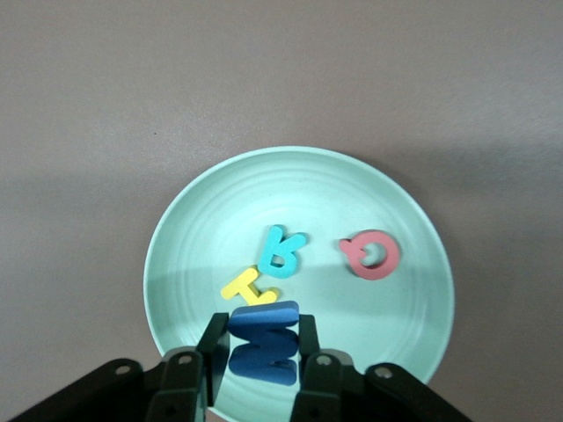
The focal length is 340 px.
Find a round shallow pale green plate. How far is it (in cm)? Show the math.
Position in the image: (323, 193)
Opposite edges: (151, 241), (450, 273)
Span in the image = √((450 - 151)² + (273 - 241)²) = 301 px
Physical span ≈ 18.8 cm
Distance = focal length × physical span / span in the image = 340 × 18.8 / 301 = 21.2 cm
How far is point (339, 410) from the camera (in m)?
0.09
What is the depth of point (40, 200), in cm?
25.6
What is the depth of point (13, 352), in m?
0.28
